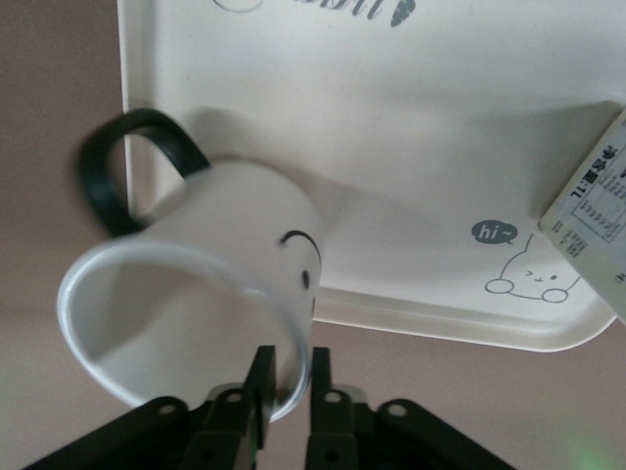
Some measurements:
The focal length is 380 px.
(1) is the cup near x=226, y=255 behind the tray near x=391, y=147 depth-wise
Yes or no?
Solution: no
(2) what is distance of point x=172, y=221 to the camera
Answer in cm. Round it.
Solution: roughly 13 cm
(3) For the log: distance between the tray near x=391, y=147 and the cup near x=226, y=255? Answer in cm. Round it.
Solution: roughly 11 cm
(4) Point x=394, y=379 is how far from the camera? Answer in cm. Round it.
Solution: roughly 30 cm
(5) Camera-to-point x=238, y=219 range? Answer in cm. Round it.
Solution: roughly 14 cm
(6) Can you tell how far point x=577, y=284 is from the camera? Answer in cm. Round it.
Solution: roughly 24 cm
(7) Point x=445, y=259 and point x=107, y=410: which one is nearer to the camera?
Solution: point x=445, y=259
(8) What is the distance between point x=602, y=80 and point x=172, y=221, measured point to point? Answer in cm. Round it.
Solution: roughly 20 cm
